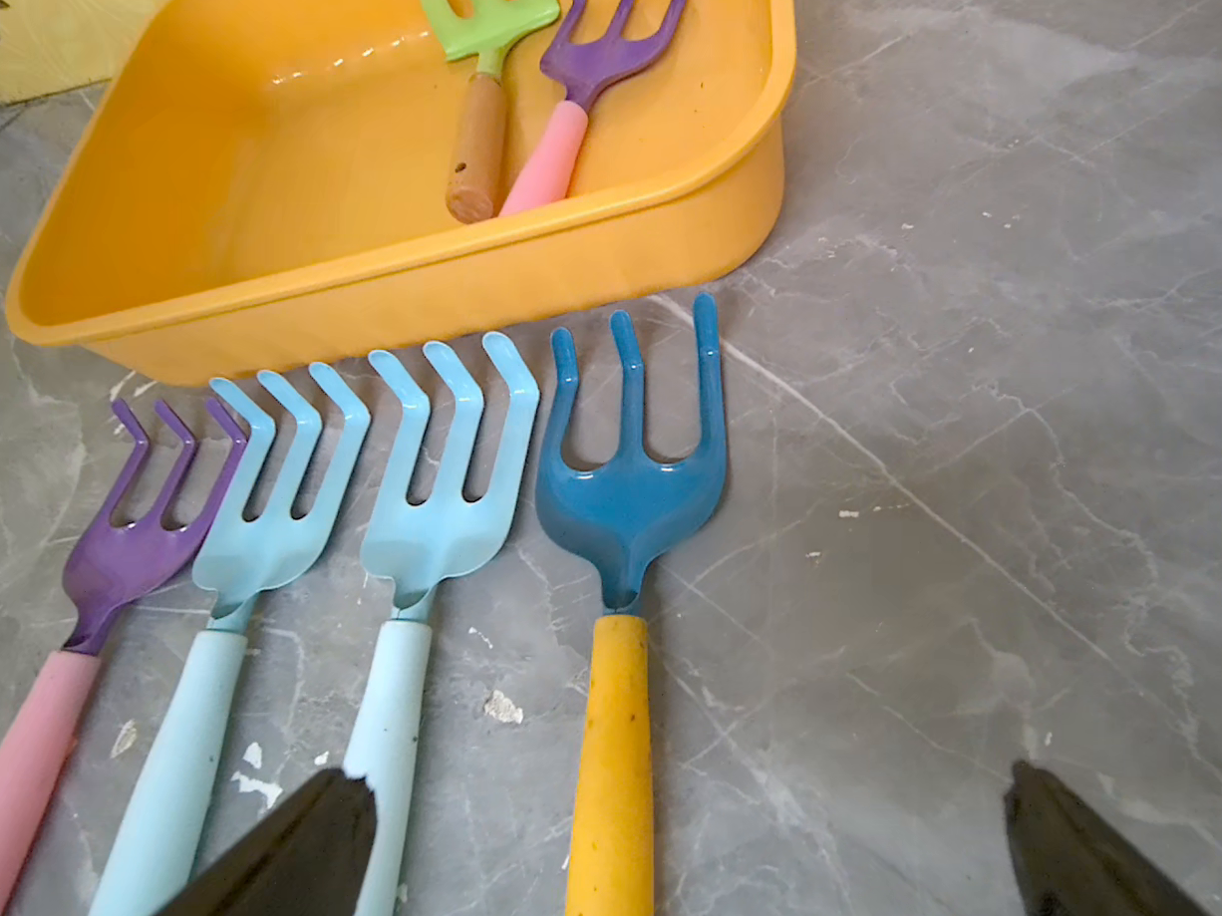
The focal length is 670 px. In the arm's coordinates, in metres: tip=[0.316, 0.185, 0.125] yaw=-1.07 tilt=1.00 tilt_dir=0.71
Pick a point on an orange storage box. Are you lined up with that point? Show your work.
Orange storage box: pixel (244, 236)
Spot straight below the gripper: (783, 812)
Gap right in the picture ≈ -0.285 m
Gap up in the picture ≈ 0.266 m
Picture right, in the arm's axes = (cos(yaw), sin(yaw)) = (cos(-1.07), sin(-1.07)) = (0.480, -0.877)
Picture up, in the arm's axes = (-sin(yaw), cos(yaw)) = (0.877, 0.480)
Move = gap right × picture right + gap up × picture up = -0.285 × (0.480, -0.877) + 0.266 × (0.877, 0.480) = (0.096, 0.378) m
Target = tip + move = (0.316, 0.185) + (0.096, 0.378) = (0.412, 0.563) m
Length of the move = √(0.096² + 0.378²) = 0.390 m
Lined up (within 0.02 m)? 0.390 ≥ 0.02, so no
